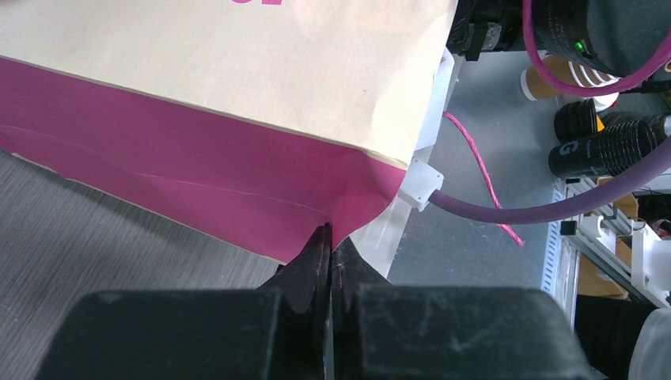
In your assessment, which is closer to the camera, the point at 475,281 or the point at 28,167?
the point at 28,167

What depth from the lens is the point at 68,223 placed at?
0.853 feet

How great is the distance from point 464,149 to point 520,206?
16.2 cm

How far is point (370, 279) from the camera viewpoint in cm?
8.9

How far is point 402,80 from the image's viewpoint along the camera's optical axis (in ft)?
0.336

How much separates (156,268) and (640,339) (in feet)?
3.118

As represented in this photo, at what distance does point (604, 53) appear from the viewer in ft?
0.393

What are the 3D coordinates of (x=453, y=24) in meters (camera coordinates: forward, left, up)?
(0.175, -0.061, 0.086)

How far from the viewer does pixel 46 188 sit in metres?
0.256

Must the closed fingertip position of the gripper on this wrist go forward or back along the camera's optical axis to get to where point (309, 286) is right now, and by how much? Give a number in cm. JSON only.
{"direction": "back", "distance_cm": 6.7}

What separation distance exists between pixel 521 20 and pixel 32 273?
13.92 inches

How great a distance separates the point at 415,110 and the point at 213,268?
0.269 m

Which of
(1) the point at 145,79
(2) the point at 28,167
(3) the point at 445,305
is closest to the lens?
(3) the point at 445,305

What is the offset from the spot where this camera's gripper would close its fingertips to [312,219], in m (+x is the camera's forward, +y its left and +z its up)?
(-0.010, 0.007, 0.007)

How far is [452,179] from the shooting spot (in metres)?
0.508

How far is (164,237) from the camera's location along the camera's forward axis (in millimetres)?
294

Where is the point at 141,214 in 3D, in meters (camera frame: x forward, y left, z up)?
(0.287, 0.164, -0.019)

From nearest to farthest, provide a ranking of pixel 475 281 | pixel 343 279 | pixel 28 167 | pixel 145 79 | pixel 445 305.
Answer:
pixel 445 305 < pixel 343 279 < pixel 145 79 < pixel 28 167 < pixel 475 281

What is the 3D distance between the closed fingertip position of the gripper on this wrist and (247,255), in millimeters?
204

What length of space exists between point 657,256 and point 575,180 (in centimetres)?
27.1

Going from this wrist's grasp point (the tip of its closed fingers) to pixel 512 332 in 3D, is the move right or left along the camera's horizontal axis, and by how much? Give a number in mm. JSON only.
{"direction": "right", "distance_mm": 19}

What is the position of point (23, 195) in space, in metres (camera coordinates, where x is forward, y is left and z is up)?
(0.248, 0.229, -0.002)

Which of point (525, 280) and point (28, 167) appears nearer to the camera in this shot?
point (28, 167)

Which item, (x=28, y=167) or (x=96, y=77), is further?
(x=28, y=167)

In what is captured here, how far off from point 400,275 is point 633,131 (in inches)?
18.45

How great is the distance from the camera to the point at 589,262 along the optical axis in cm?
72.2

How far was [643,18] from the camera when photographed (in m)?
0.114
